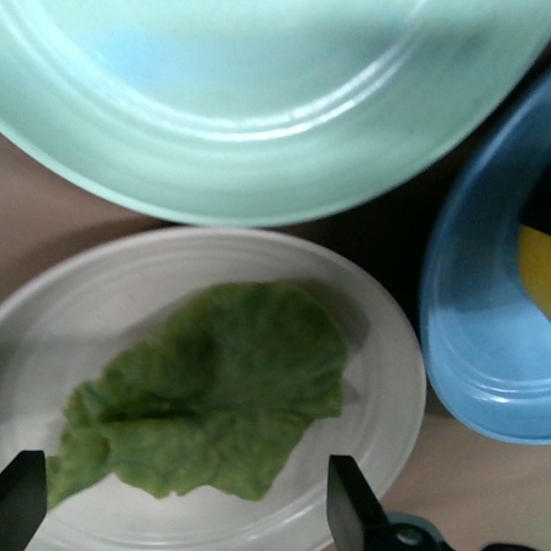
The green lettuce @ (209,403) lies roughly 40 millimetres from the fingertips.
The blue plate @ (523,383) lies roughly 181 millimetres from the fingertips.
